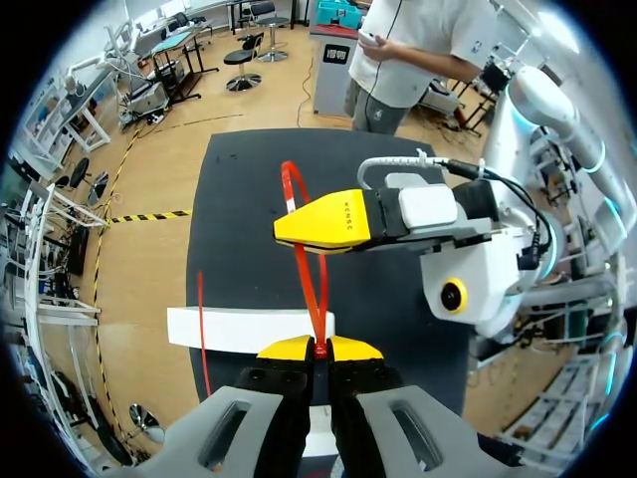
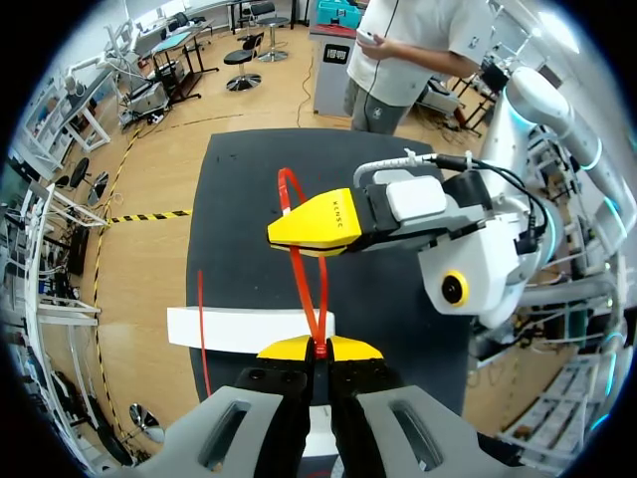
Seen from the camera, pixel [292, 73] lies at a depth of 5 ft.
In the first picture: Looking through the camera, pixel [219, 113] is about 5 ft away.
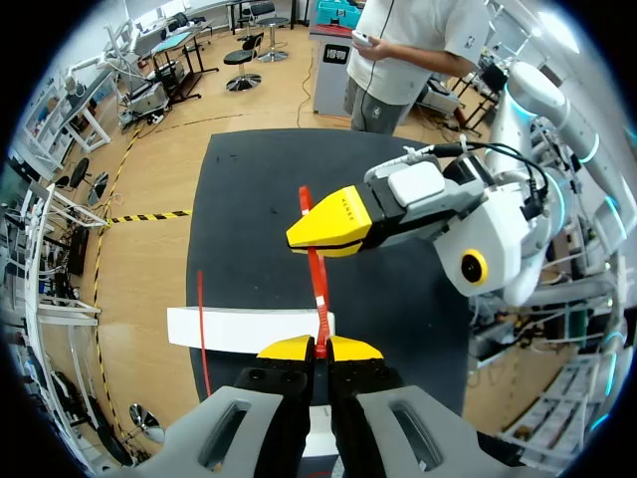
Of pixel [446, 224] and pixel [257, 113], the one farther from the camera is pixel [257, 113].
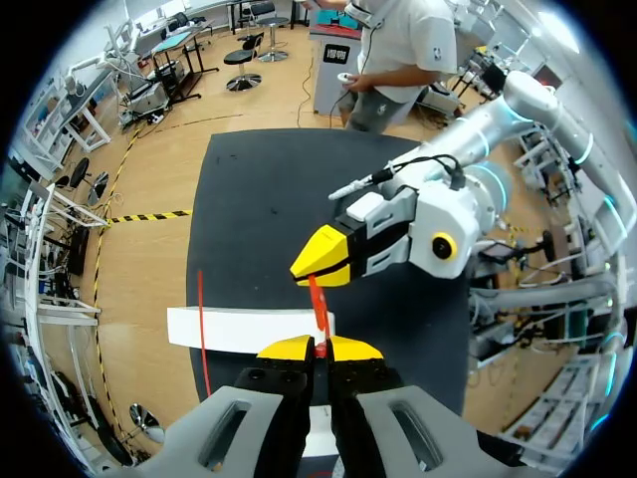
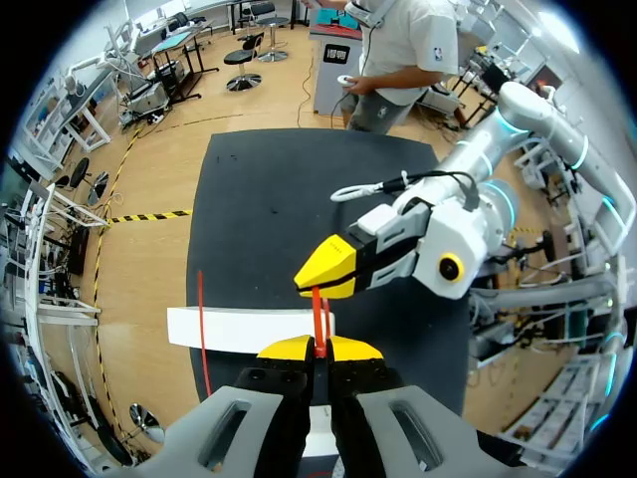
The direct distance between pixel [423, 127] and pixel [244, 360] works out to 7 ft.
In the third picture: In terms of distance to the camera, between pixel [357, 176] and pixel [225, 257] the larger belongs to pixel [357, 176].
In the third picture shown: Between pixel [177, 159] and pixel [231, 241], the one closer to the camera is pixel [231, 241].
